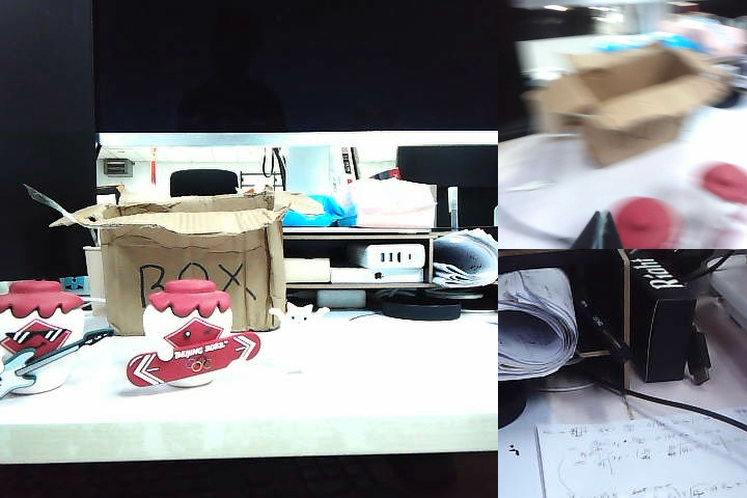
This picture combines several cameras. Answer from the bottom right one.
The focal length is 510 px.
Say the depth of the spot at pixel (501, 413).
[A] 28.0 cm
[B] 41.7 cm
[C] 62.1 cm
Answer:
B
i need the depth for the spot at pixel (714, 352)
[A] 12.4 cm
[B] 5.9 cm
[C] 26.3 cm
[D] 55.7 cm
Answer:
D
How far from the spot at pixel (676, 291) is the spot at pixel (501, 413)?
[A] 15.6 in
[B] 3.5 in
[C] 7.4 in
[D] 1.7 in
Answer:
C
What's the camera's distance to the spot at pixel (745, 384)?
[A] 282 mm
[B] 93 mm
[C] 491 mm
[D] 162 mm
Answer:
C
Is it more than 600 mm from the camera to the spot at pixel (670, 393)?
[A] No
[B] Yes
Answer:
A
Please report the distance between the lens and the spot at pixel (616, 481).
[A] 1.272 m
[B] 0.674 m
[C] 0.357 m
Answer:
C
